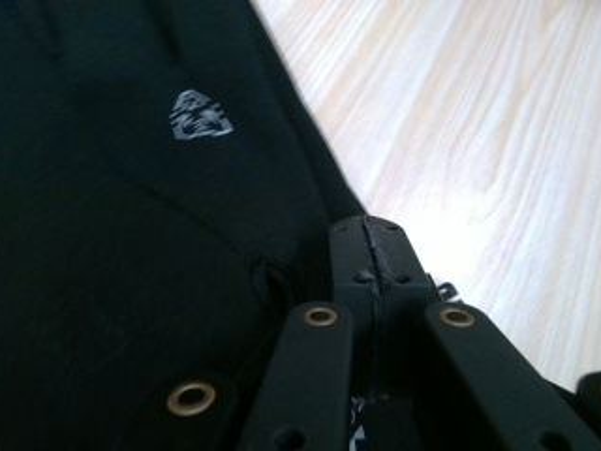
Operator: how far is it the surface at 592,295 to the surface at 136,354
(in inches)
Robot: around 6.0in
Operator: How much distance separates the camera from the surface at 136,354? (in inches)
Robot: around 3.5in
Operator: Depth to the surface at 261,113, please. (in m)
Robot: around 0.122m
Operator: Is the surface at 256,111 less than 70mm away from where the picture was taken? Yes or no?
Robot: no
